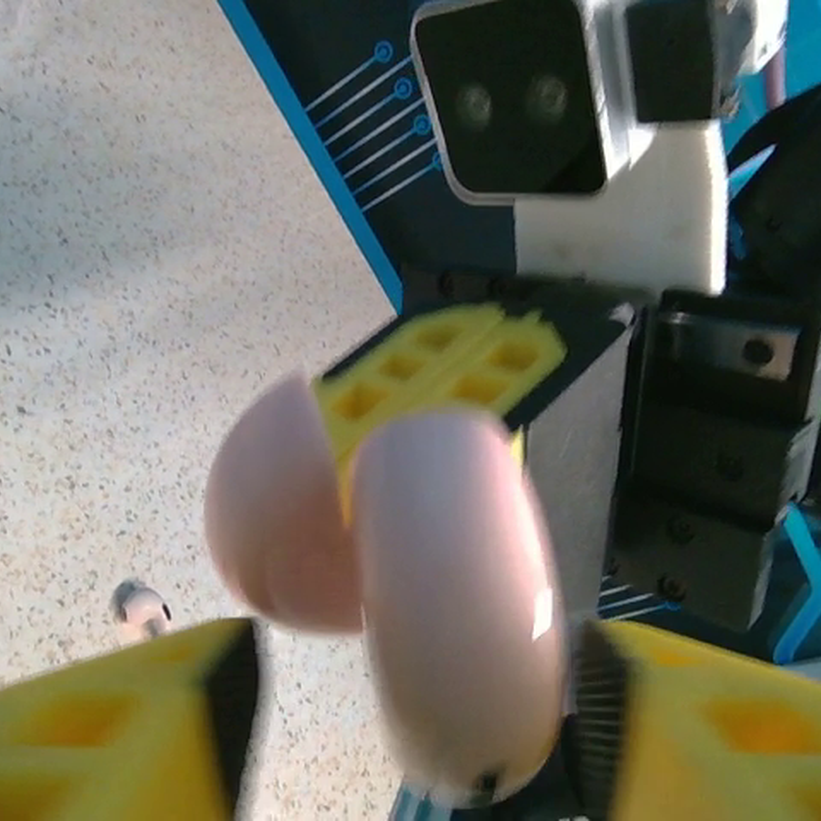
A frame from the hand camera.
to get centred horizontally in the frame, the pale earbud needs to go right.
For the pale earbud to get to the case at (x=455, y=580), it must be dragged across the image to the right.
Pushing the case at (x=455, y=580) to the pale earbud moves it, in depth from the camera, farther
